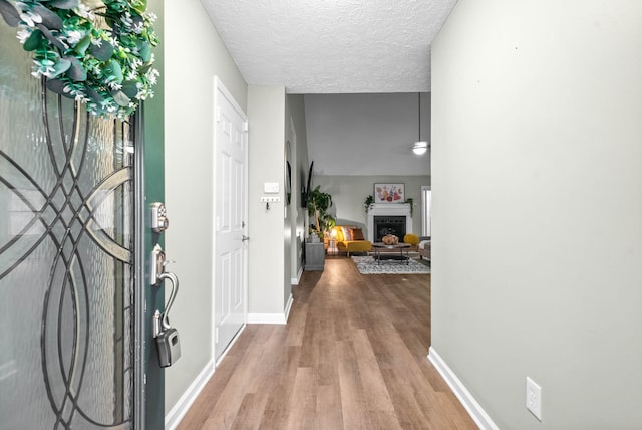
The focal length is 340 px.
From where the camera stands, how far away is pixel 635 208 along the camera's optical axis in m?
0.90

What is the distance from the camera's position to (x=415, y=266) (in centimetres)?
709

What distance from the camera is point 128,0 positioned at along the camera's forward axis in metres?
0.90

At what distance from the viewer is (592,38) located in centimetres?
103

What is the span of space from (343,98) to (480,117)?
6.18 meters

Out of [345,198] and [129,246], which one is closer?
[129,246]

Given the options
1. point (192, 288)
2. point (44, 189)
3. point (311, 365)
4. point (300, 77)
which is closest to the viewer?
point (44, 189)

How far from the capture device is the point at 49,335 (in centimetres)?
86

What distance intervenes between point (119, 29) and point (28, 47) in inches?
11.9

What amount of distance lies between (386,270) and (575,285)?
5.66m

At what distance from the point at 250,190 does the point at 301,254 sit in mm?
3174

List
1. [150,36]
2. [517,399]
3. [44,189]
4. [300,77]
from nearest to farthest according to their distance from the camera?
1. [44,189]
2. [150,36]
3. [517,399]
4. [300,77]

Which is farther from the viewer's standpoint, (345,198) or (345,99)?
(345,198)

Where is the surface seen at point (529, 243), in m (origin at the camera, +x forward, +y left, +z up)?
(1.37, -0.83, -0.11)

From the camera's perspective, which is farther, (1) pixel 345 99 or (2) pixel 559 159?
(1) pixel 345 99

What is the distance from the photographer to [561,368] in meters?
1.19

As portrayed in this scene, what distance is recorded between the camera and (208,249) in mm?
2324

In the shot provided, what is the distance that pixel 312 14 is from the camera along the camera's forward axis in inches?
88.7

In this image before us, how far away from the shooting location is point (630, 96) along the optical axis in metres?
0.91

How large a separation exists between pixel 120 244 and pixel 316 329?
7.88 ft

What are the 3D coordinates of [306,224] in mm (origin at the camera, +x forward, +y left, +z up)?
(8125, 344, -225)

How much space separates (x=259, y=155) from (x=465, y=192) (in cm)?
217

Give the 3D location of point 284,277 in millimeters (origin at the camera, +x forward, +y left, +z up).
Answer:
(3553, 378, -648)
